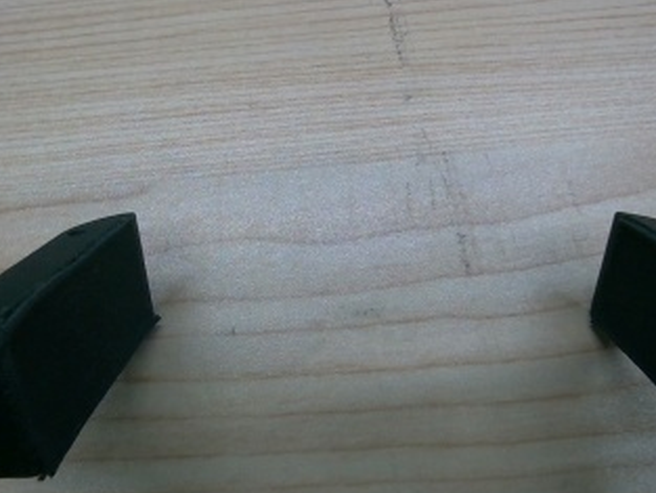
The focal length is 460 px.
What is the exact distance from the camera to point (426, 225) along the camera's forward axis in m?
0.126

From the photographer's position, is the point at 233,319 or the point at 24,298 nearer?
the point at 24,298

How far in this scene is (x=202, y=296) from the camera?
12.2cm

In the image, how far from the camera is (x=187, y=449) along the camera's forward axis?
110 millimetres

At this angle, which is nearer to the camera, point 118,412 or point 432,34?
point 118,412

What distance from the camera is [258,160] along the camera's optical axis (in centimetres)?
13.6

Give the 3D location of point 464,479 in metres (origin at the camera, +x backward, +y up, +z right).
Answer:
(-0.105, -0.055, 0.032)

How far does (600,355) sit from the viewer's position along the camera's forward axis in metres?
0.113

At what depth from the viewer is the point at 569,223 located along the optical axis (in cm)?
12.5

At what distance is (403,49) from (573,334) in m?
0.101

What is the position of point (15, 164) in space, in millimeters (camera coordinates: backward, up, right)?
(-139, 25, -94)

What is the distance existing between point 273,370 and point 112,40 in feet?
0.401

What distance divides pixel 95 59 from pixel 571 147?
0.504 ft

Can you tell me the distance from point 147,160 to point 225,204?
29 millimetres

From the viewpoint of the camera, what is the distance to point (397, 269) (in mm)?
122

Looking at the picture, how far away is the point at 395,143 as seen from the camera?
136 millimetres

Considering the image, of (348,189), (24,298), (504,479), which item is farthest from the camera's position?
(348,189)

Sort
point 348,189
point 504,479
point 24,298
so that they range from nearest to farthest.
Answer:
point 24,298 → point 504,479 → point 348,189

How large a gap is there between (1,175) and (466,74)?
0.146 m

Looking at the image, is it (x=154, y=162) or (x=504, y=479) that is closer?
(x=504, y=479)

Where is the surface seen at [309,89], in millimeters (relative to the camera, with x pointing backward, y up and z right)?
(-144, 50, -6)

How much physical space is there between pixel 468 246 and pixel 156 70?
0.371 feet

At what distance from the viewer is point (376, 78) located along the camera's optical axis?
14.4 centimetres
